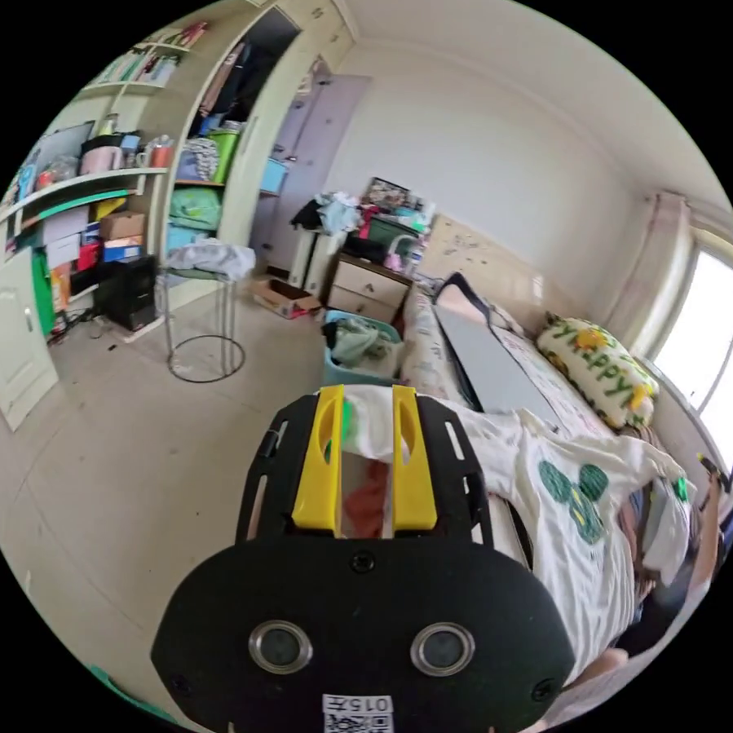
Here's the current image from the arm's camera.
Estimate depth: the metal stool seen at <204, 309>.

About 1.342m.

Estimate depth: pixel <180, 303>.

About 1.246m.

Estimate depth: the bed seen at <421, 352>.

About 0.742m.

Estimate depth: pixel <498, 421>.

About 0.469m.

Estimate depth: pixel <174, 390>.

About 0.786m.

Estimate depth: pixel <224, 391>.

About 0.890m.

